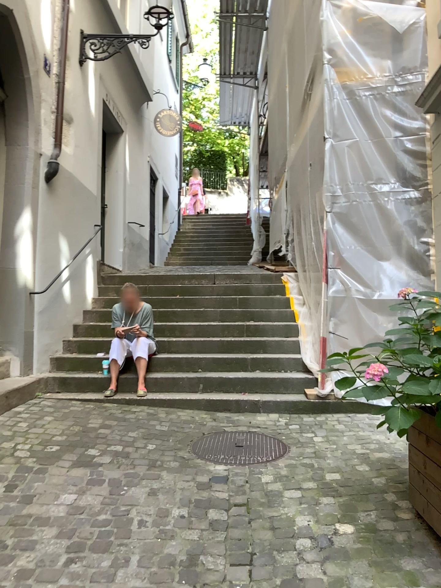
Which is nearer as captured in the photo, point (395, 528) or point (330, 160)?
point (395, 528)

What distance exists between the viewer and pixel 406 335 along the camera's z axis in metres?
2.00

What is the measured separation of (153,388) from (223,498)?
231 cm

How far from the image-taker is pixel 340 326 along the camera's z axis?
14.8ft

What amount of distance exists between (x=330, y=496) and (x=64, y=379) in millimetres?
3197

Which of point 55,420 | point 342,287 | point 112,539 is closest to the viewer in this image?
point 112,539

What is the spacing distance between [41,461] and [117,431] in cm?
70

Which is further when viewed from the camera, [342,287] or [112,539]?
[342,287]

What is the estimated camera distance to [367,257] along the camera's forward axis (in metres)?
4.48

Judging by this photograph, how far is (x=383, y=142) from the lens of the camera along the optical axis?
456cm

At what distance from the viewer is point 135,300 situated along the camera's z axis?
4.75m

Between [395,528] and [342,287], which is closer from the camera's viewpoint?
[395,528]

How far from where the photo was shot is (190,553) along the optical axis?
215 centimetres

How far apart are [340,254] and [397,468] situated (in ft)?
7.03

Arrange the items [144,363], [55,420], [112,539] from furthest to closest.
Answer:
1. [144,363]
2. [55,420]
3. [112,539]

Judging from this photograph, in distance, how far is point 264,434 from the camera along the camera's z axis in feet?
12.2

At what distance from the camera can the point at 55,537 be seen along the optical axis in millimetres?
2258

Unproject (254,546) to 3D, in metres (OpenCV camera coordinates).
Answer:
(0.15, 1.13, 2.19)

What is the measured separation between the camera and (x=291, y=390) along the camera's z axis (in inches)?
192

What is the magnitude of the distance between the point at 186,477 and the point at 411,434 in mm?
1335

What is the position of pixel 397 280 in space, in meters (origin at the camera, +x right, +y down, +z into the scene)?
(1.57, -0.11, 4.38)

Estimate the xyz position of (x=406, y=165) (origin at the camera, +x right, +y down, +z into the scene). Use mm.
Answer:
(1668, -1143, 4434)

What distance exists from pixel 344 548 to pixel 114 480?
135 cm
